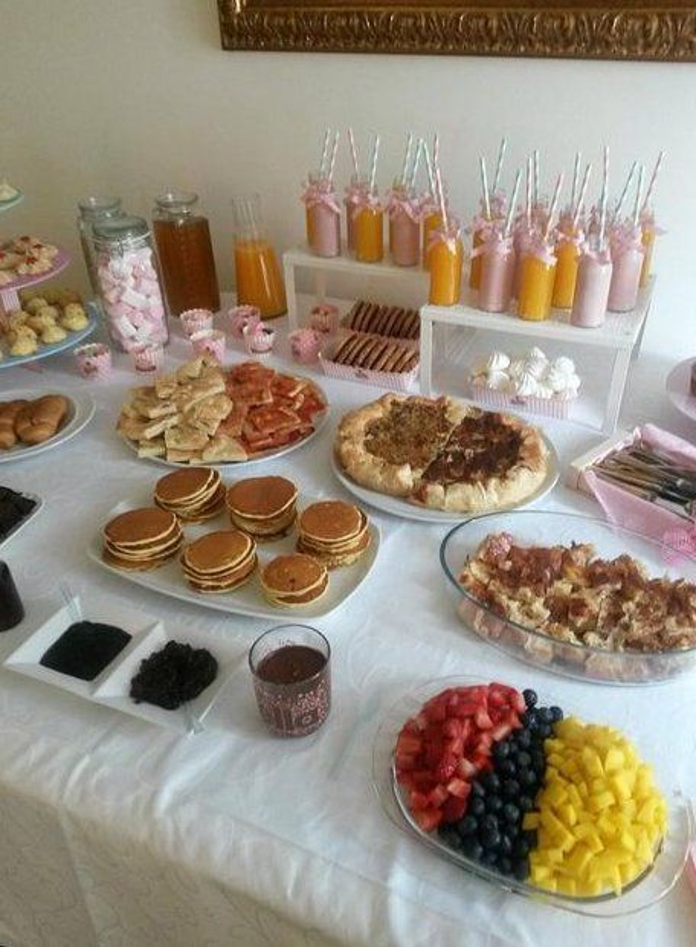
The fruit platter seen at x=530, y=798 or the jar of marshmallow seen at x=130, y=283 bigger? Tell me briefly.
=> The fruit platter is bigger.
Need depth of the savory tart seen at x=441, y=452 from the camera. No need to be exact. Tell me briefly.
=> Approximately 1.6 m.
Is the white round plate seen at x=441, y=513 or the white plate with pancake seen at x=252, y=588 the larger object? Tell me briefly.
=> bigger is the white plate with pancake
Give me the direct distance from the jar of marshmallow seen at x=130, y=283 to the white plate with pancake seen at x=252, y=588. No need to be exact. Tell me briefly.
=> roughly 0.7 m
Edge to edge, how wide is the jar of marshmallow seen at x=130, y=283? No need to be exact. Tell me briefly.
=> Roughly 0.1 m.
